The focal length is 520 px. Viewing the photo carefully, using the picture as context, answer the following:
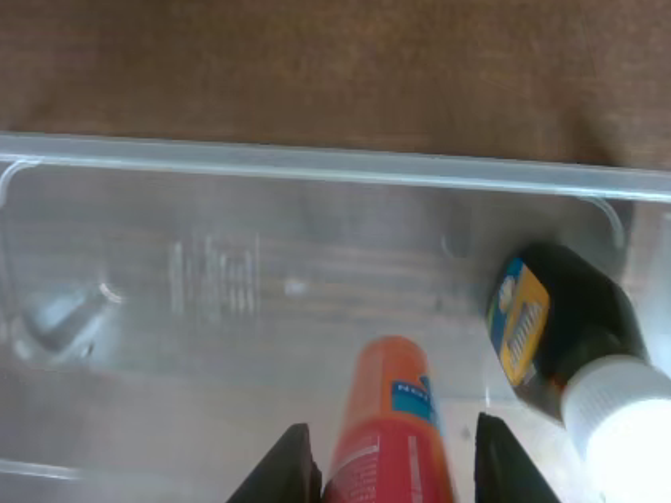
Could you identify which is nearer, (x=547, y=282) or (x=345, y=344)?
(x=547, y=282)

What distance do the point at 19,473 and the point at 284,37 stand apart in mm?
273

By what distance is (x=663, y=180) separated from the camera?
0.207m

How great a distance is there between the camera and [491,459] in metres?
0.077

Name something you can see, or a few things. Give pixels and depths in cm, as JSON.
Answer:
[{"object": "dark bottle", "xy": [579, 323], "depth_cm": 15.0}]

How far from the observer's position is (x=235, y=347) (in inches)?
10.03

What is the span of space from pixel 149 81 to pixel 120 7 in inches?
1.21

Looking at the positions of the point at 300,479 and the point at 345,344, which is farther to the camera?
the point at 345,344

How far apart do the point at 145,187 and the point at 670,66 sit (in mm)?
226

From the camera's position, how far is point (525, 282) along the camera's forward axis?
0.184 metres

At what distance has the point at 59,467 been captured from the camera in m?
0.289

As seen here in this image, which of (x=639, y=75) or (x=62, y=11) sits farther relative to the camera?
(x=62, y=11)

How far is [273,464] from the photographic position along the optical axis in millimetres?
76

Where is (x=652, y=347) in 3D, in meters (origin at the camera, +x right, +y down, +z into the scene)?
(0.146, 0.044, 0.226)

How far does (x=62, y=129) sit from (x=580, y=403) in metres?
0.233

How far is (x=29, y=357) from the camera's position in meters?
0.272

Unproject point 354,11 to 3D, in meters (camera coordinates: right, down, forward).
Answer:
(0.008, -0.096, 0.208)

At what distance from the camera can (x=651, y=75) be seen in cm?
19.8
